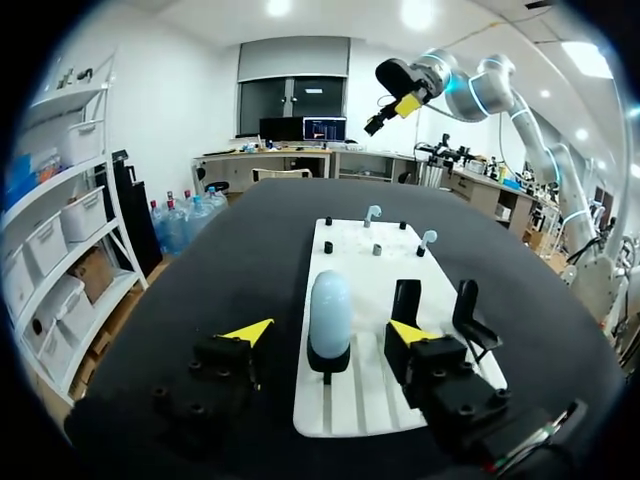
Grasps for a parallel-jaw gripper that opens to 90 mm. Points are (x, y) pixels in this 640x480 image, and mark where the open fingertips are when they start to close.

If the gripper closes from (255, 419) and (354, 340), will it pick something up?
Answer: No

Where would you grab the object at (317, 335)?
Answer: [[289, 331], [365, 329]]

